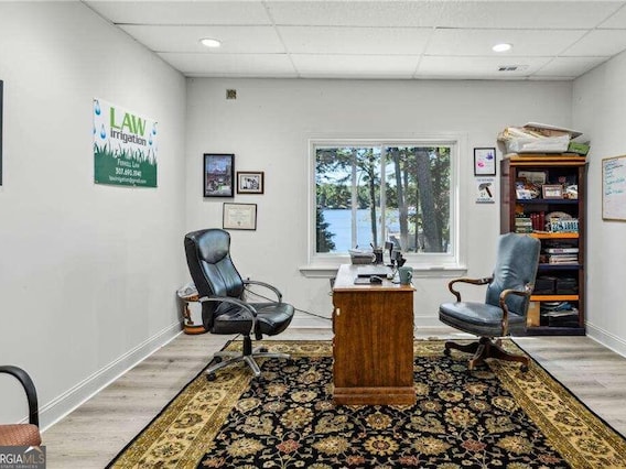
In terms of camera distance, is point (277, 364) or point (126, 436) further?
point (277, 364)

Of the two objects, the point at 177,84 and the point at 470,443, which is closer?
the point at 470,443

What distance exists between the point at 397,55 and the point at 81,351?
3410 millimetres

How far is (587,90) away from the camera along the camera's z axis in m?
4.19

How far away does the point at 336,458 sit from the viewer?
219 centimetres

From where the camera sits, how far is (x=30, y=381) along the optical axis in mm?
1620

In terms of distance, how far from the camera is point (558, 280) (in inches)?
167

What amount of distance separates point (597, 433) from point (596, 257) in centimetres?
225

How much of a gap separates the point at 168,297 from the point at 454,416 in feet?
9.33

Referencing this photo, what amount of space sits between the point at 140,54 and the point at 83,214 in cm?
157

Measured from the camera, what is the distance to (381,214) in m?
4.71

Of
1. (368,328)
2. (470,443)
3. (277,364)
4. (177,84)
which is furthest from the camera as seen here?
(177,84)

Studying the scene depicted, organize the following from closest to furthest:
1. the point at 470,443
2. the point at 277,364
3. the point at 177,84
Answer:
the point at 470,443 < the point at 277,364 < the point at 177,84

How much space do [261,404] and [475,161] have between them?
10.8 feet

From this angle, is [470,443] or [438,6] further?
[438,6]

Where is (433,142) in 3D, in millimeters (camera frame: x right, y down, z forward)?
(1319, -1005, 4615)

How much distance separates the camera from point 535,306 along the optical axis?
4.26 meters

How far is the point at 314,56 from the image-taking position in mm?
3855

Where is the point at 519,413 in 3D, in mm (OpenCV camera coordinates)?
(1294, 1120, 2626)

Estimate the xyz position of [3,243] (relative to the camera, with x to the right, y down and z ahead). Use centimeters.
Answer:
(-158, 5, 225)

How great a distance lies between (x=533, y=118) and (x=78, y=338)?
4636mm

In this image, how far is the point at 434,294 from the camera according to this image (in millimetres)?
4595

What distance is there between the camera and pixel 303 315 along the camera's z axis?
4.66 metres
